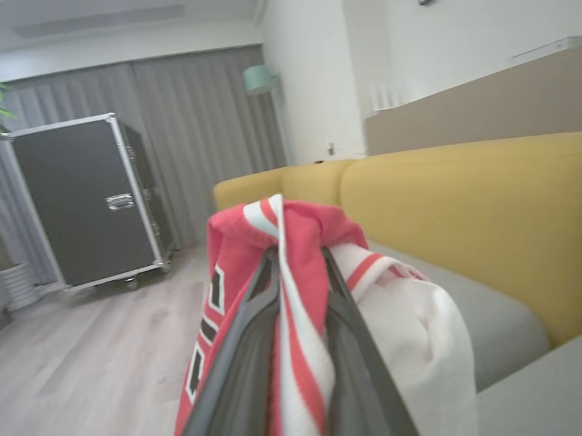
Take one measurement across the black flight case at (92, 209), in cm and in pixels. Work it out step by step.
Actual span: about 118.6 cm
Opposite edges: (64, 121), (116, 280)
Span in pixels = sqrt((116 - 64)^2 + (280 - 121)^2) = 167 px
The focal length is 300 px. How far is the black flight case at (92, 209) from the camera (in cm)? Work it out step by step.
Distance from the camera = focal length * actual span / span in pixels = 300 * 118.6 / 167 = 213.1 cm
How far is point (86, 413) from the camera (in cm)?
108.0
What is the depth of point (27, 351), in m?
1.646
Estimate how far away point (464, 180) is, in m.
0.806
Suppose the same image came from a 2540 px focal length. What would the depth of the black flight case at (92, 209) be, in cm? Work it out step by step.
Distance from the camera = focal length * actual span / span in pixels = 2540 * 118.6 / 167 = 1803.9 cm
